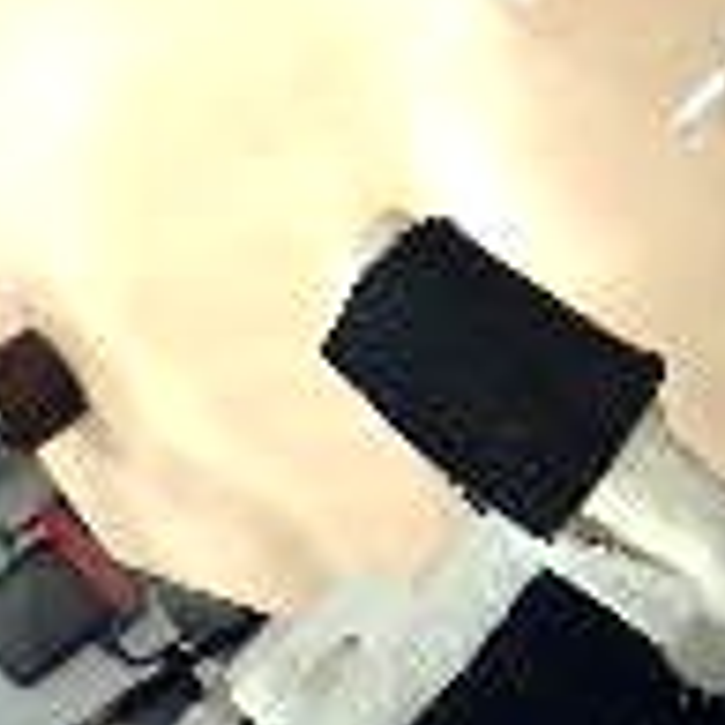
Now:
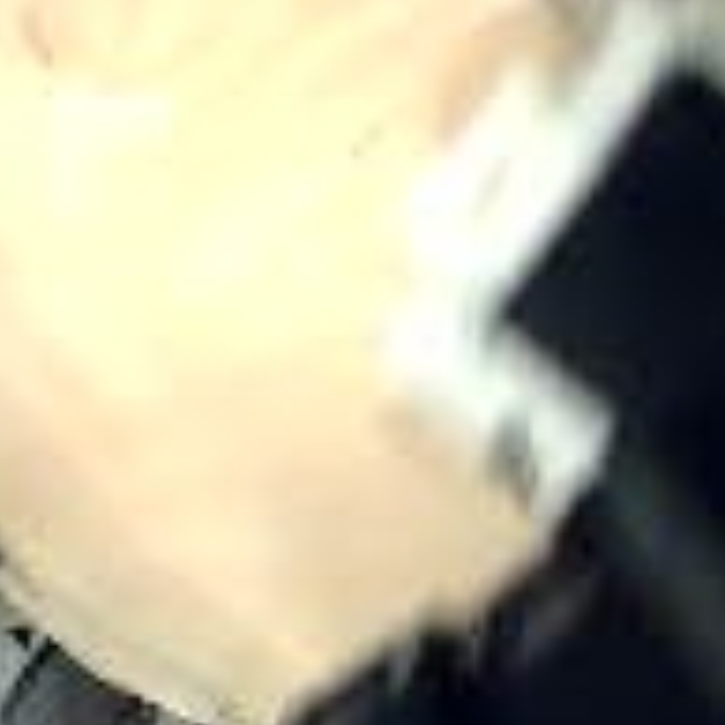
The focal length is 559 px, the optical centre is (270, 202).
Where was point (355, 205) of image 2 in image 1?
[627, 62]
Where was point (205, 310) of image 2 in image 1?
[516, 116]
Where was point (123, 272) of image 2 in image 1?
[461, 93]
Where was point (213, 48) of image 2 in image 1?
out of view
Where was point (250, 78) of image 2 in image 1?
out of view
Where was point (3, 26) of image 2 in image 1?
out of view
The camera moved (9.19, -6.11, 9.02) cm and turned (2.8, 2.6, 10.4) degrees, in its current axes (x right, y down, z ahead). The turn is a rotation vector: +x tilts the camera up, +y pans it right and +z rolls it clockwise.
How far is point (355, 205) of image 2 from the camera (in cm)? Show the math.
In image 1: (627, 62)
Lens distortion: too large to triangulate
Depth by eye: about 8.7 cm
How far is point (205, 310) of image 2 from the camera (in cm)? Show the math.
In image 1: (516, 116)
Lens distortion: too large to triangulate
Depth by eye: about 11.7 cm
